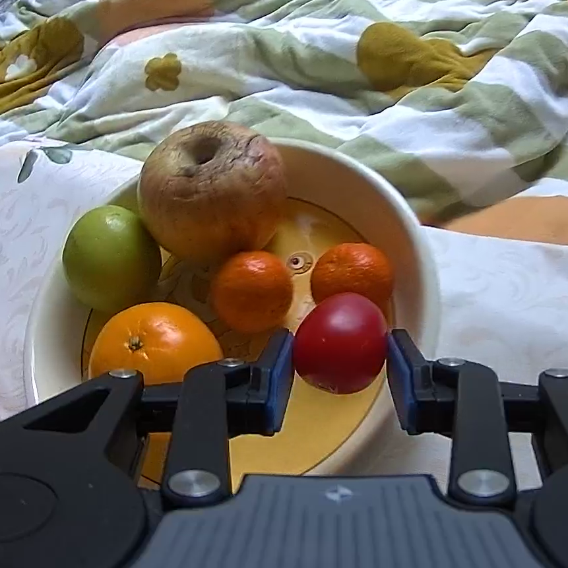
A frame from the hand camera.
1. After a horizontal flip of the picture, which one should I tell a viewer is the leftmost, the red fruit at pixel (338, 344) or the orange fruit at pixel (251, 293)?
A: the orange fruit
B: the red fruit
B: the red fruit
2. In the camera's view, which way would the red fruit at pixel (338, 344) need to slide to line up with the orange fruit at pixel (251, 293): left or right?
A: left
B: right
A: left
3. Imagine walking toward the camera from a point far beyond both objects along its line of sight. Which would you reach second, the tangerine at pixel (353, 266) or the red fruit at pixel (338, 344)?
A: the tangerine
B: the red fruit
B: the red fruit
4. With view-space z negative in front of the camera, would the red fruit at pixel (338, 344) or the tangerine at pixel (353, 266) have a z of smaller magnitude? Select the red fruit at pixel (338, 344) or the tangerine at pixel (353, 266).
A: the red fruit
B: the tangerine
A: the red fruit
